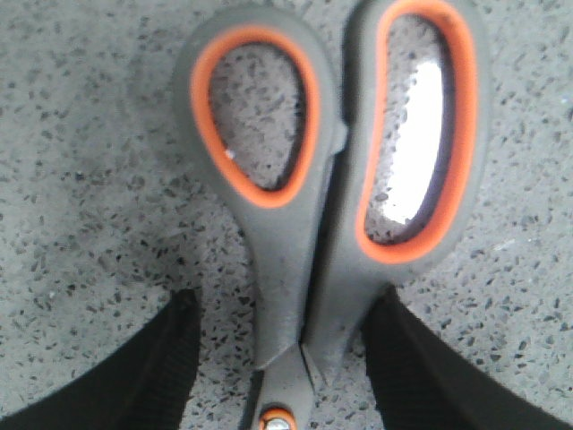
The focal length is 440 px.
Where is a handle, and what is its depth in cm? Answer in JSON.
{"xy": [349, 287], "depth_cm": 11.9}
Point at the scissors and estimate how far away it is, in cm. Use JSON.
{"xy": [299, 345], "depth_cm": 12.5}
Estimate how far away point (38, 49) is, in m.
0.12
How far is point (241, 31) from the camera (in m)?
0.11
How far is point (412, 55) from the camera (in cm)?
11.6
